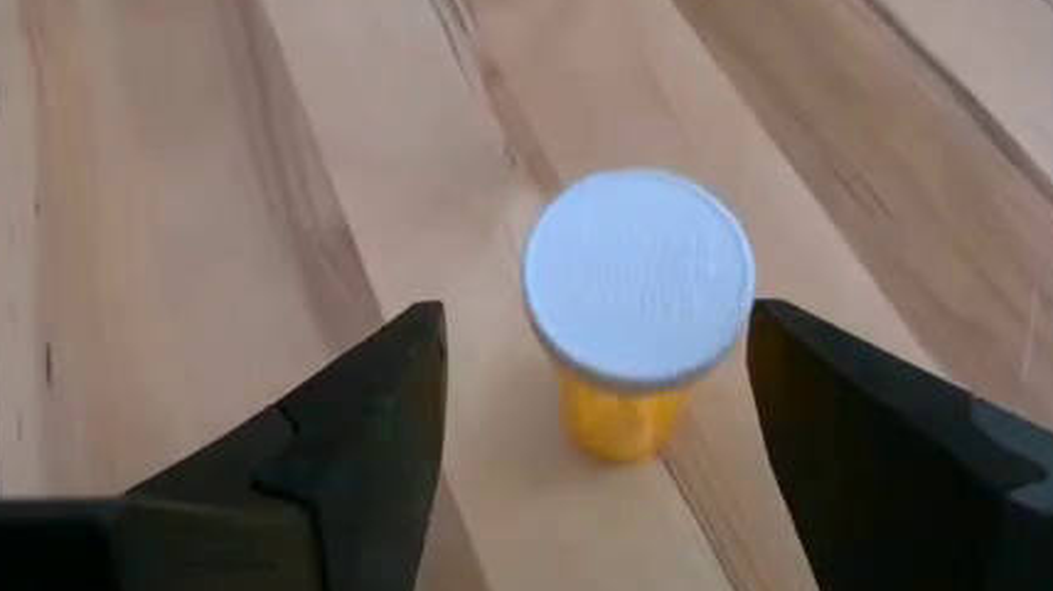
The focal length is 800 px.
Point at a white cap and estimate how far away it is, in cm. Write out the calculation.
Location: (635, 252)
Edge pixels: (525, 279), (754, 279)
Span in the image = 754 - 525 = 229 px
Actual span ≈ 2.6 cm
Distance = focal length · actual span / span in the image = 800 · 2.6 / 229 = 9.1 cm
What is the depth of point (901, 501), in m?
0.070
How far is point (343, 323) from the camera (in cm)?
15.6
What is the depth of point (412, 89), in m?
0.182
